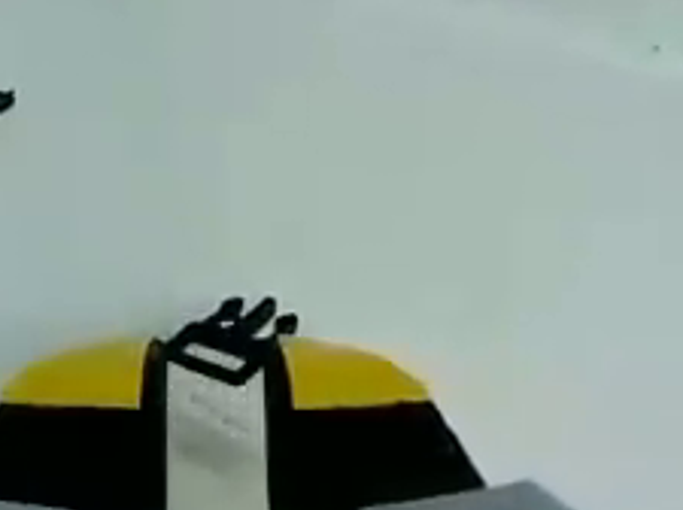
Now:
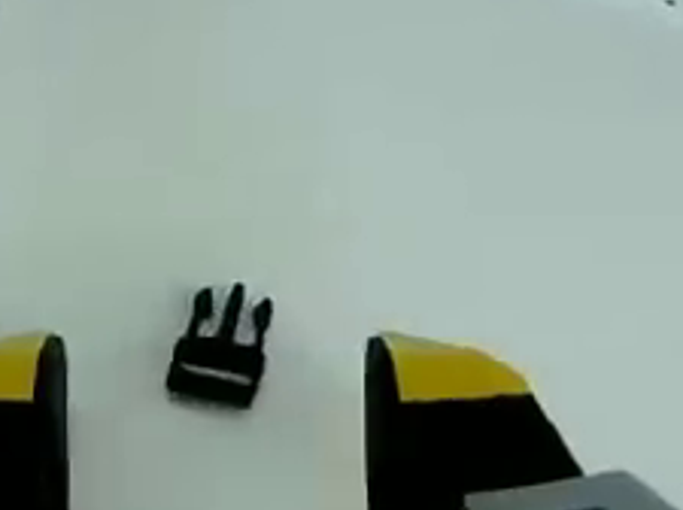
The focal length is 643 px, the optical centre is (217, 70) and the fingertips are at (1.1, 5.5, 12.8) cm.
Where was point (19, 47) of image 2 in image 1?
[41, 138]
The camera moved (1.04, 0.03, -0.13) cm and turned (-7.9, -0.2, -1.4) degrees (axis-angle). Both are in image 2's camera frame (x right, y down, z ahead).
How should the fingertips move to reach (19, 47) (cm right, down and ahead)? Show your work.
Match in image 1: (41, 138)
Lens distortion: small
With the camera's turn undone = (41, 138) rotated by (7.9, 0.2, 1.4) degrees = (44, 45)
Disparity in x = 44 - 19 = 25 px
Pixels from centre = 44 - 217 = -173 px
Depth = (focal length · move right - pixels from centre · move ahead) / disparity = (643 · 1.04 - (-173) · (-0.13)) / 25 = (668.72 - 22.49) / 25 = 646.23 / 25 = 25.8 cm
Right of the camera ≈ -8.2 cm
Down from the camera ≈ -1.0 cm
Offset = (right, down, depth) - fingertips = (-8.2, -1.0, 25.8) - (1.1, 5.5, 12.8) = (-9.3, -6.5, 13.0) cm
Would the fingertips close on that exact spot? no
